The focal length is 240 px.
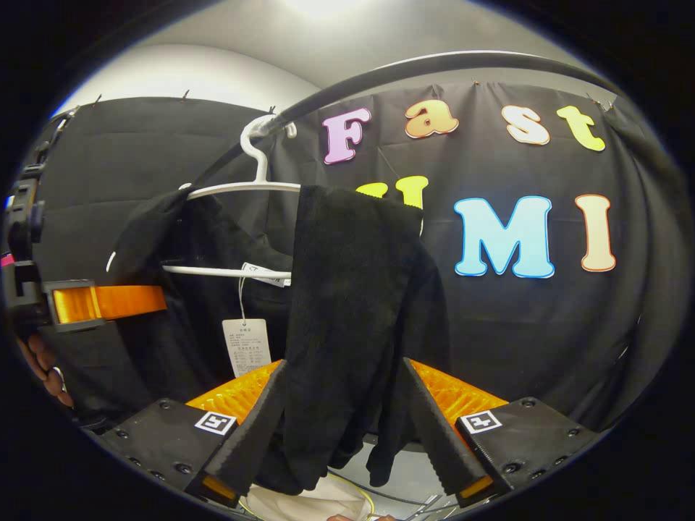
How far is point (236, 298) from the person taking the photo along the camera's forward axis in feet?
0.831

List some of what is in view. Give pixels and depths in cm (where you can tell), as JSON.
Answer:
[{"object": "garment", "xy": [351, 304], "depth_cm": 22.4}, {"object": "white hanger", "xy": [261, 184]}, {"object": "paper tag", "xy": [245, 345]}, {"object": "rail", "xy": [387, 71]}]

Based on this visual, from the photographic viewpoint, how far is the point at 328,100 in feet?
0.524

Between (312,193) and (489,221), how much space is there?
663mm

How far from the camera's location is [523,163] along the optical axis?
56.2cm

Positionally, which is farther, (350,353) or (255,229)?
(255,229)

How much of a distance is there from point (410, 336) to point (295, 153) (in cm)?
123.3

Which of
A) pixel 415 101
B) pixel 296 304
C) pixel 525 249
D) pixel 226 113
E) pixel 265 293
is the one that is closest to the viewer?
pixel 296 304

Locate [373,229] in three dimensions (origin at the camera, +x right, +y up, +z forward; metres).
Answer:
(0.026, 0.035, 0.232)

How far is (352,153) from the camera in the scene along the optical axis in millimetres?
968

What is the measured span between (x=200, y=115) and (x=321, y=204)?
1380 millimetres

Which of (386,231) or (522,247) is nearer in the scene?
(386,231)

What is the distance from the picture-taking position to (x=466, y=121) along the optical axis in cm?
66.6

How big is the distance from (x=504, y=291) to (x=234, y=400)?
2.552 ft

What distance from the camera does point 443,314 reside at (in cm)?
25.3

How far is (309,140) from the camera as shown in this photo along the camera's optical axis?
109.7cm

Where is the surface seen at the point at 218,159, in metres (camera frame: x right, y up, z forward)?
(-0.206, 0.185, 0.297)

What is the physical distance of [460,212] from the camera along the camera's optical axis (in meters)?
0.711
